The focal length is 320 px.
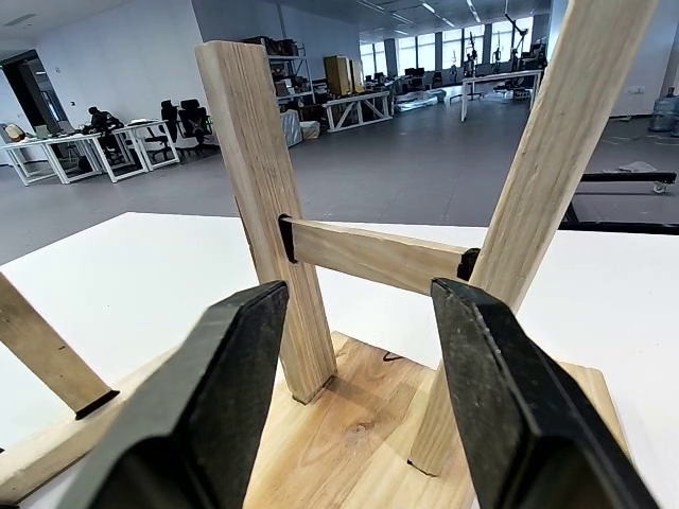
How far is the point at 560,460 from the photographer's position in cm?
5.0

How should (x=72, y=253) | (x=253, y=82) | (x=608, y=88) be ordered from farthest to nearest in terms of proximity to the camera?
1. (x=72, y=253)
2. (x=253, y=82)
3. (x=608, y=88)

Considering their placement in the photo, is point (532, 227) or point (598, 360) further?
point (598, 360)

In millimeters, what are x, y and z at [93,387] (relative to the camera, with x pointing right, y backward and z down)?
(-194, -243, 89)

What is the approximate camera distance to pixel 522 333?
6.6cm

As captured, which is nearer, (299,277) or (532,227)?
(532,227)

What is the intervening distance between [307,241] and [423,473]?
13.5 cm

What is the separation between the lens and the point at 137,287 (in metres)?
0.445

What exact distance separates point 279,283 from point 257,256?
9.2 centimetres

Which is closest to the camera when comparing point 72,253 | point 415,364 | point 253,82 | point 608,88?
point 608,88

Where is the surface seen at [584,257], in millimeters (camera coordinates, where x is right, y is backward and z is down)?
(259, -358, -15)

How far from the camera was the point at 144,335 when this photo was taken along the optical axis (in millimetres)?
349

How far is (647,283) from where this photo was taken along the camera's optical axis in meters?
0.307

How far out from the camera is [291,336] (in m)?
0.196

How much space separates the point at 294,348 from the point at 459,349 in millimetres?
138

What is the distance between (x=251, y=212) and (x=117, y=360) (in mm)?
260

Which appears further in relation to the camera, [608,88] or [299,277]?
[299,277]

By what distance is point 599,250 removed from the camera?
0.363 meters

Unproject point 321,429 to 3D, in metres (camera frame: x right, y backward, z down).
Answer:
(-0.017, -0.194, 0.096)

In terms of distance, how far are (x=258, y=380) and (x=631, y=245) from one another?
0.449m

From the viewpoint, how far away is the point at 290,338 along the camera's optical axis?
0.197 metres

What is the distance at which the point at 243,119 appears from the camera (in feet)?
0.527

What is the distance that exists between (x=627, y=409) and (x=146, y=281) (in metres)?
0.536
